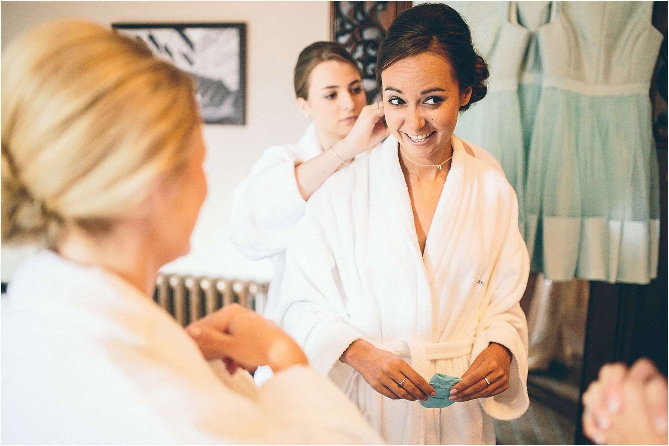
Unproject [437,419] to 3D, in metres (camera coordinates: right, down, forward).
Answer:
(0.26, 0.49, 1.24)

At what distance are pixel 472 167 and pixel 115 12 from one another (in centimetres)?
217

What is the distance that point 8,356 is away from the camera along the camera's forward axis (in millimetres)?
580

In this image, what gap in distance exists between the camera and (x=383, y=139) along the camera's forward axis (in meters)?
1.67

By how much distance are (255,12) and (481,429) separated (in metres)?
2.06

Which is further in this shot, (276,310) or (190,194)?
(276,310)

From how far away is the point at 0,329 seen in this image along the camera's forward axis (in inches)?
23.3

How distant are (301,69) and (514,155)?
0.84m

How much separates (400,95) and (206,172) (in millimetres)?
1763

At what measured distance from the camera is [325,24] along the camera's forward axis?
2348 millimetres

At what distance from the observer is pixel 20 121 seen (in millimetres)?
566

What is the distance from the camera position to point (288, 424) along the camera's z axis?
2.04 feet

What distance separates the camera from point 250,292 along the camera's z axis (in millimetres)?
2637

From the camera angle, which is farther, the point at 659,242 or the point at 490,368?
the point at 659,242

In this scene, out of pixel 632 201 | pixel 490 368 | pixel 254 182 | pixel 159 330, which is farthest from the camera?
pixel 632 201

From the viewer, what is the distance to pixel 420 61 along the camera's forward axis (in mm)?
1147

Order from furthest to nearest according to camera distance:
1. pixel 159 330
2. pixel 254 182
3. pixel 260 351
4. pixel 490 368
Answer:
pixel 254 182
pixel 490 368
pixel 260 351
pixel 159 330

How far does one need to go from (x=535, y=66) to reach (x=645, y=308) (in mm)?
1162

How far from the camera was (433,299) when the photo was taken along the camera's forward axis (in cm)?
122

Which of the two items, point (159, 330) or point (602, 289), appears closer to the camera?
point (159, 330)

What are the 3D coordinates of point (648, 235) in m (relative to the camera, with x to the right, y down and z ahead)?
(1.20, 0.05, 1.90)

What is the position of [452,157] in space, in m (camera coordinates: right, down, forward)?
(0.31, -0.18, 1.32)

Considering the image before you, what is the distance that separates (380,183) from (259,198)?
392mm
